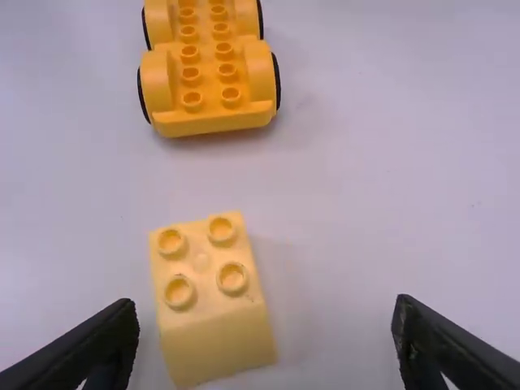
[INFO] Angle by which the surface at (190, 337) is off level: 44 degrees
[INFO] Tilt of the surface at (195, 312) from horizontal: 1 degree
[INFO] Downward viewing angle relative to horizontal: 59 degrees
